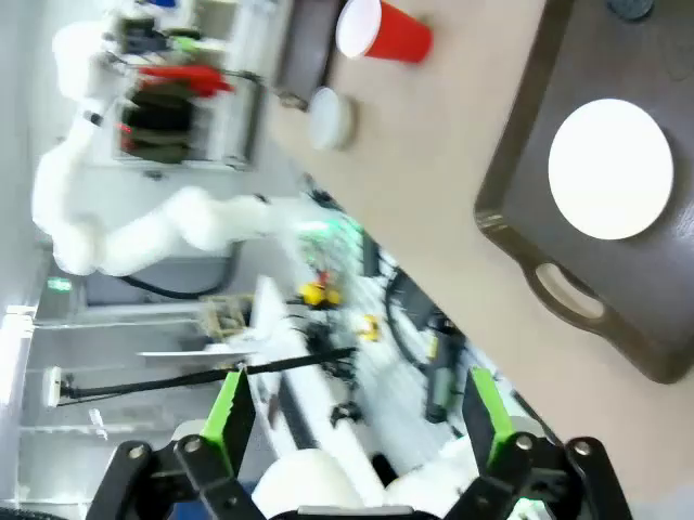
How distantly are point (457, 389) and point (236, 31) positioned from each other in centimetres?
388.4

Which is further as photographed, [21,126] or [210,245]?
[21,126]

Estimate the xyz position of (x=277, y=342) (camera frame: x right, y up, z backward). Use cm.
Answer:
(-23.8, -25.0, -129.3)

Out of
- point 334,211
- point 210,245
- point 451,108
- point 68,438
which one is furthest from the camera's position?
point 68,438

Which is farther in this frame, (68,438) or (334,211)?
(68,438)

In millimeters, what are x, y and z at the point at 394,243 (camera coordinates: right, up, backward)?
(71, 39, -602)

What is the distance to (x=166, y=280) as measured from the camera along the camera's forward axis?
4376mm

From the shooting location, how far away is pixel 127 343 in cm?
333.4

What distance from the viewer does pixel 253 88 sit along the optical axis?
375.5cm

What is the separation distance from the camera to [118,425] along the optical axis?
2683 millimetres

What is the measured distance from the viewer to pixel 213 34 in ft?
10.41

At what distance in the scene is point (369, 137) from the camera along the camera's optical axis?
0.64m

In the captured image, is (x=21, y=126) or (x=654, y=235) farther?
(x=21, y=126)

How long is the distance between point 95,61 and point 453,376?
942mm

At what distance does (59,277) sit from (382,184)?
435.9 cm

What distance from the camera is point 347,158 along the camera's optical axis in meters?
0.71

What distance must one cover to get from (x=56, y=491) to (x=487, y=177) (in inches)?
130.82

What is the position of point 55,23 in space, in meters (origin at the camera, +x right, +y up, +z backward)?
(-2.597, 2.184, -2.270)

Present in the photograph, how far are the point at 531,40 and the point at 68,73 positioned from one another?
2.747 ft

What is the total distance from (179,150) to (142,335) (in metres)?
1.94

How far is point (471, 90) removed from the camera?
44.2 cm

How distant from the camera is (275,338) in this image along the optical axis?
129.5 cm

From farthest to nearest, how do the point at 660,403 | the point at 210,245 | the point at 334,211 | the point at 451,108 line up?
the point at 334,211
the point at 210,245
the point at 451,108
the point at 660,403
